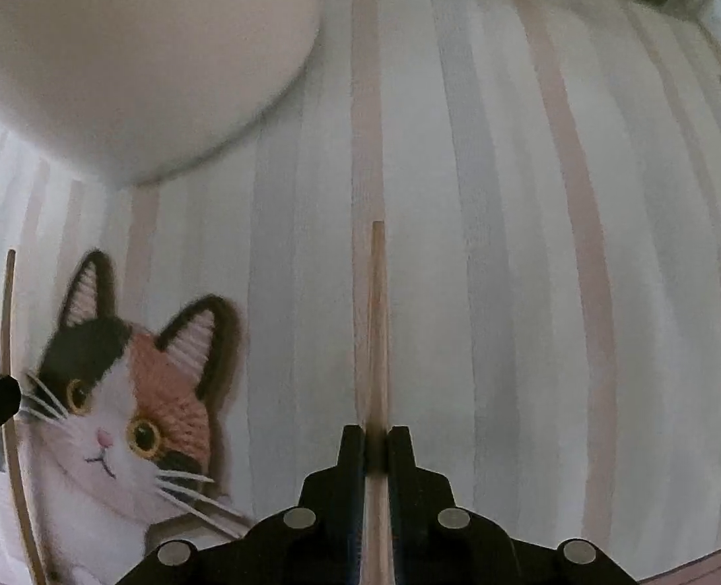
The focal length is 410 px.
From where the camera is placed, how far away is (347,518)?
7.1 centimetres

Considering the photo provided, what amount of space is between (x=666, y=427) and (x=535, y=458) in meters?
0.063

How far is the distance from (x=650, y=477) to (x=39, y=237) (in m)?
0.296

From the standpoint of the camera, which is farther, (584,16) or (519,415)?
(584,16)

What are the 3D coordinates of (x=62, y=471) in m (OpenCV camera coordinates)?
(-0.134, 0.075, 0.133)

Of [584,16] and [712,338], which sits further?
[584,16]

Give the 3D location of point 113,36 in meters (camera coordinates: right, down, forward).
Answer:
(-0.069, -0.074, 0.083)

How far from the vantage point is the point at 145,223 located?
151 millimetres

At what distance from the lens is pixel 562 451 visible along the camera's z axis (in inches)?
5.06

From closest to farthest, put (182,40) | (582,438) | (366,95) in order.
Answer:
(182,40) → (582,438) → (366,95)

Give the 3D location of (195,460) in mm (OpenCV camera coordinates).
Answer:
(-61, 60, 133)

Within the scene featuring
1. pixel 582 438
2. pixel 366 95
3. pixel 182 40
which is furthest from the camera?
pixel 366 95

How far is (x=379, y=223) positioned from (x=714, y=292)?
154 millimetres

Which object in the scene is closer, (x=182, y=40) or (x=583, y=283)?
(x=182, y=40)

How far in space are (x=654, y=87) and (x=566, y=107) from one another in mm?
67

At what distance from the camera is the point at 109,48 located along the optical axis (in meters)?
0.086

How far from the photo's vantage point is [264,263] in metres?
0.145

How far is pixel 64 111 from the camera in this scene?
0.328 ft

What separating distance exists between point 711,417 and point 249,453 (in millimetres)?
196

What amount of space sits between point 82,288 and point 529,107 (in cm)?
20.5

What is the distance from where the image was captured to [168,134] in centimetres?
13.2

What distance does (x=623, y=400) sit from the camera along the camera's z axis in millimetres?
130

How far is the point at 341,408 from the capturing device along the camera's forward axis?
5.33 inches
